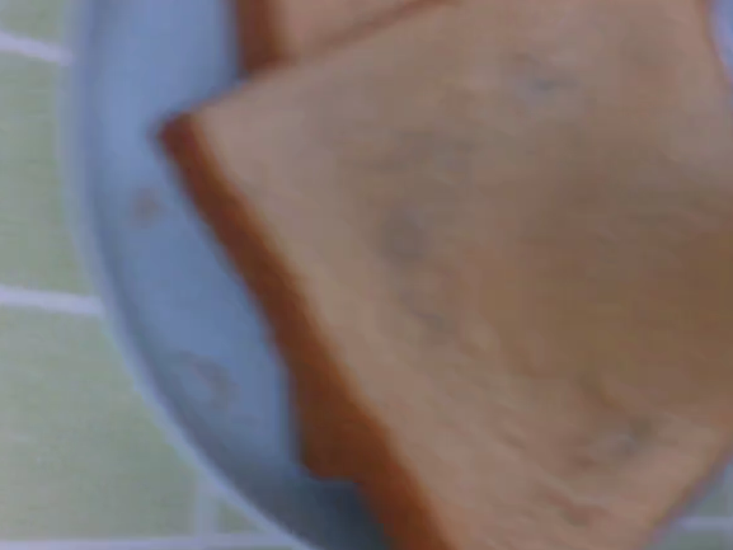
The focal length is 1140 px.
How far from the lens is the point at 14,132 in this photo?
187 millimetres

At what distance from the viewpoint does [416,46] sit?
7.32 inches

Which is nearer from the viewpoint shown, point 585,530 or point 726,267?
point 585,530

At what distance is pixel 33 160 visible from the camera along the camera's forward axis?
18.9cm

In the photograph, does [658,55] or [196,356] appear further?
[658,55]

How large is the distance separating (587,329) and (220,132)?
7.2 centimetres

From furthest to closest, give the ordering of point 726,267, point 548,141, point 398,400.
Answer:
point 726,267, point 548,141, point 398,400

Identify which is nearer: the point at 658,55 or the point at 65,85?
the point at 65,85

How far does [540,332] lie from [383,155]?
40mm

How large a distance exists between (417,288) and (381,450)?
1.01 inches

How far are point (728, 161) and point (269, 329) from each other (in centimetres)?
9.9

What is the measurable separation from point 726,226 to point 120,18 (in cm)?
11.8

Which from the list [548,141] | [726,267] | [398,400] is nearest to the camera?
[398,400]

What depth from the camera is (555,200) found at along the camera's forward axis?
198 mm

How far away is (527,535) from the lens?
18.6 centimetres

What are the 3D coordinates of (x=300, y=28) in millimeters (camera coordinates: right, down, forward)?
(-10, -38, 184)

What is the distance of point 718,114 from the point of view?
22.4 centimetres

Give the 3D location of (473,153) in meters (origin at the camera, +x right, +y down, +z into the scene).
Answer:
(0.017, -0.020, 0.189)

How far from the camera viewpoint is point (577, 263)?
199 mm

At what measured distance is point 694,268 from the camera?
0.710ft

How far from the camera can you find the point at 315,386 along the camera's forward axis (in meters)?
0.183

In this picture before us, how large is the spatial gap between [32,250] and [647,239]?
0.343 feet

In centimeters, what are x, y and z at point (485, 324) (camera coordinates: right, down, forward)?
(1.9, 0.8, 18.6)
